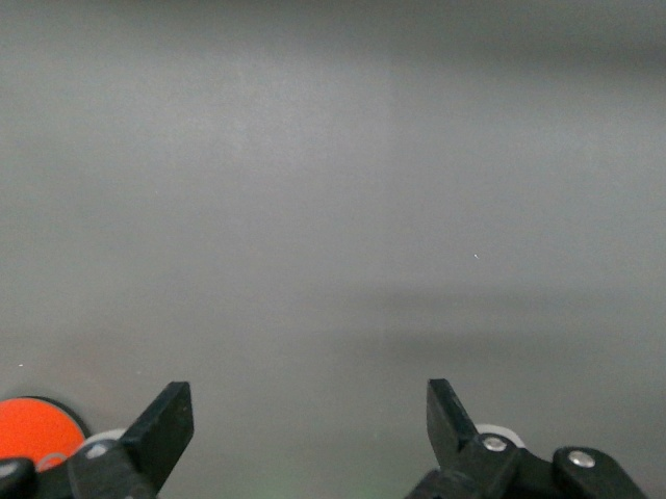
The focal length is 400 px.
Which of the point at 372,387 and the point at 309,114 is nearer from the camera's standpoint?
the point at 309,114

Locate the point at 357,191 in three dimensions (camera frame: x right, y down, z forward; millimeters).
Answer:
(31, -90, 582)

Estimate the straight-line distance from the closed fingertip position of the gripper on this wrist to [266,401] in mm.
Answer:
511

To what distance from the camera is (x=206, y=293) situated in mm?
607

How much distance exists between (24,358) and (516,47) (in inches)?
33.93

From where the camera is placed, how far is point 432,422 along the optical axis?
14.4 cm

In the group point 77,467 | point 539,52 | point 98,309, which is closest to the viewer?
point 77,467

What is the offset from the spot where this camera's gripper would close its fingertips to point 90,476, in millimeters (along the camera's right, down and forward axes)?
(-50, -8, -66)

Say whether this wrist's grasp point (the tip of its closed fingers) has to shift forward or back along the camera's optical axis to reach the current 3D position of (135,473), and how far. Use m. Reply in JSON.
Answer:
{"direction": "back", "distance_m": 0.074}

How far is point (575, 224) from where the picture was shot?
0.589m

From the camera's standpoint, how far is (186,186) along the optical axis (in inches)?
22.89

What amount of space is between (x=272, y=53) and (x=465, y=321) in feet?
1.569

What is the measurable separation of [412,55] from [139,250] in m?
0.480

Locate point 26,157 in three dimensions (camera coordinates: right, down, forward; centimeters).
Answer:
(-44.5, -13.9, 57.5)

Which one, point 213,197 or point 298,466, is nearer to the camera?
point 213,197

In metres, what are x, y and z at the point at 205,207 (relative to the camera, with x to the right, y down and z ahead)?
(-0.190, -0.068, 0.586)

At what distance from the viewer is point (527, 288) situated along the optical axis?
1.982 feet

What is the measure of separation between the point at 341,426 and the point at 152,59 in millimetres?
611

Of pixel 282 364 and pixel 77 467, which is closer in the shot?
pixel 77 467

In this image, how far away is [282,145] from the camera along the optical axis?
1.875 feet

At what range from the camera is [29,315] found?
612 millimetres

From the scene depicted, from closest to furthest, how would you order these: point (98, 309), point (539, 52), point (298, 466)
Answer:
1. point (539, 52)
2. point (98, 309)
3. point (298, 466)

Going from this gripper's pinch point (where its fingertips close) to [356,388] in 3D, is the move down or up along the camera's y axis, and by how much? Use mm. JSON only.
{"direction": "down", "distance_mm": 148}

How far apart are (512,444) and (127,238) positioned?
0.607 metres

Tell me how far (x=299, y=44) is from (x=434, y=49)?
0.186 metres

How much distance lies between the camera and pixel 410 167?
0.576m

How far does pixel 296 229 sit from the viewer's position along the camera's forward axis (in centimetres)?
59.1
